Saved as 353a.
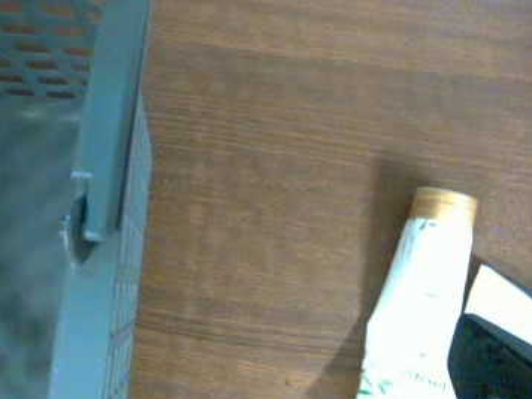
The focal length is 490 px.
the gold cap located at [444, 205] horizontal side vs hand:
right
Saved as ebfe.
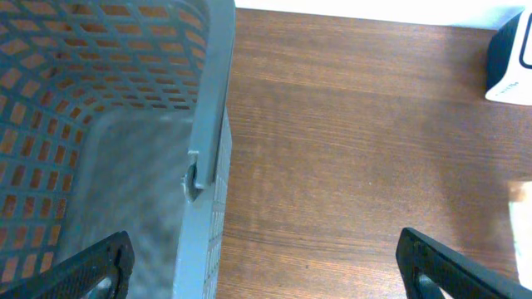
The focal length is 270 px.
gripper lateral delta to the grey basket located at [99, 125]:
265 mm left
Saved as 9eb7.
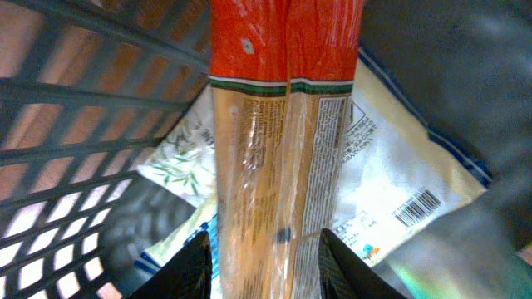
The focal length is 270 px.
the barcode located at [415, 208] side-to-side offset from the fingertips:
96 mm right
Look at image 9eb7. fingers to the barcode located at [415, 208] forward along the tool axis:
68 mm
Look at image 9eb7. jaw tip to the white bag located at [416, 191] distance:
122 mm
